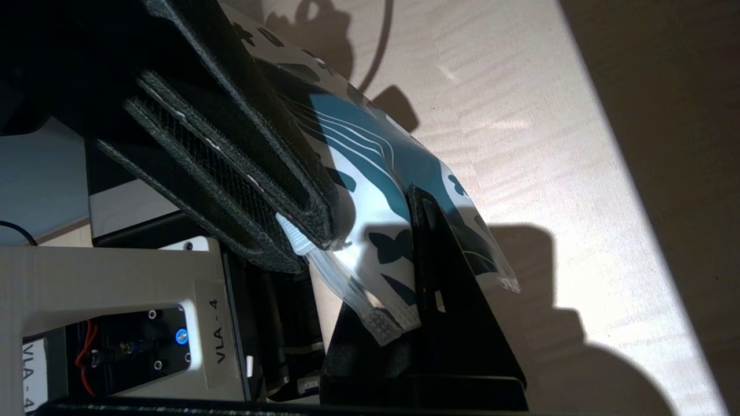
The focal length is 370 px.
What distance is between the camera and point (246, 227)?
0.266 feet

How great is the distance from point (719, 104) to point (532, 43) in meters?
0.103

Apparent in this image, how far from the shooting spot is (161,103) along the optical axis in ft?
0.234

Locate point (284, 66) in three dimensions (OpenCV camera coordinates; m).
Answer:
(-0.029, -0.047, 0.124)

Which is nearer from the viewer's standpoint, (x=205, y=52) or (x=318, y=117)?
(x=205, y=52)

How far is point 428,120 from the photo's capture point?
24.0cm

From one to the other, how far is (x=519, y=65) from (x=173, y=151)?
0.216 metres

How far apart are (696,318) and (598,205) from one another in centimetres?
7.1

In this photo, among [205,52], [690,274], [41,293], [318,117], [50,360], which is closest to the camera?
[205,52]

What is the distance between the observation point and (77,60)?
70mm

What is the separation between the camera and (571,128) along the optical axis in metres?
0.214

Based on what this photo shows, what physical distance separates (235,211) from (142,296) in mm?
266

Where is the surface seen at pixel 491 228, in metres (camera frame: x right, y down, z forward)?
(0.071, 0.012, 0.219)

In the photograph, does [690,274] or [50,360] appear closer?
[690,274]

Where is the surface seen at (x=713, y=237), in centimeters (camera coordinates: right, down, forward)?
(17.4, 1.5, 18.6)

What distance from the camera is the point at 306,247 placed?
0.266 ft

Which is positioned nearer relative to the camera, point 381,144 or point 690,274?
point 381,144

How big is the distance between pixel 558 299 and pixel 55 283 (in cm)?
30.0

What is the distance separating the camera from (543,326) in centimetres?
20.2

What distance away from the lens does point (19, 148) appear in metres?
0.852

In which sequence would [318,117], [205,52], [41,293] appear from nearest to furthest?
[205,52] < [318,117] < [41,293]

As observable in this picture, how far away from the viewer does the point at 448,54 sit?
0.243 m

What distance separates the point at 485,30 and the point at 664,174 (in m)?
0.134
